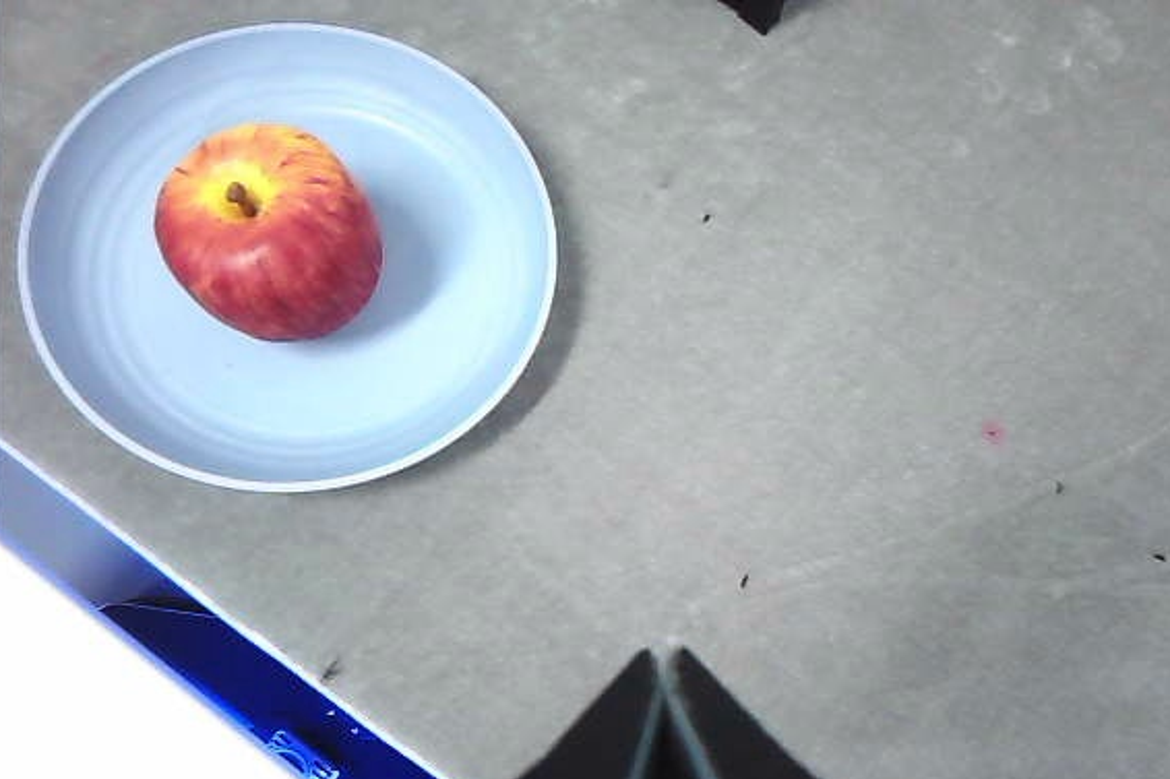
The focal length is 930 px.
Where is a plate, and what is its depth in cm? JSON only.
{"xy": [437, 310], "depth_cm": 38.8}
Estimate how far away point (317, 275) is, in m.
0.324
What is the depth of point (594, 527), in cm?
37.7
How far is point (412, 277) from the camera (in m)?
0.391
